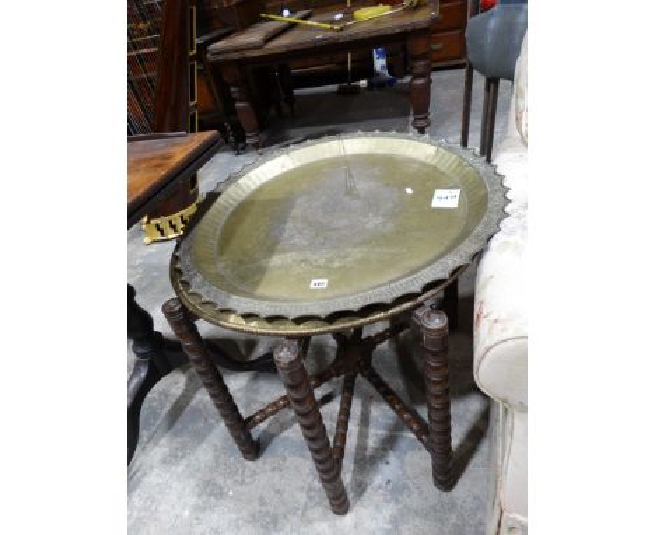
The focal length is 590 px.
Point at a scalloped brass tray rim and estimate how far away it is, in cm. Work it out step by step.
Location: (364, 297)
Opposite edges: (182, 292), (507, 202)
Size in the image = √((507 - 182)² + (292 - 202)²) = 337 px
Physical size ≈ 53.5 cm
Distance from the camera = focal length · physical size / size in the image = 590 · 53.5 / 337 = 93.7 cm
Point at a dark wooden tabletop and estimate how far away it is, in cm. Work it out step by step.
Location: (333, 38)
Opposite edges: (207, 58), (437, 16)
Size in the image = √((437 - 207)² + (58 - 16)²) = 234 px
Physical size ≈ 91.9 cm
Distance from the camera = focal length · physical size / size in the image = 590 · 91.9 / 234 = 231.7 cm
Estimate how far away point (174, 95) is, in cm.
198.3
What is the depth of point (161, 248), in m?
2.295
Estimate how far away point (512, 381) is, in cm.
84.3
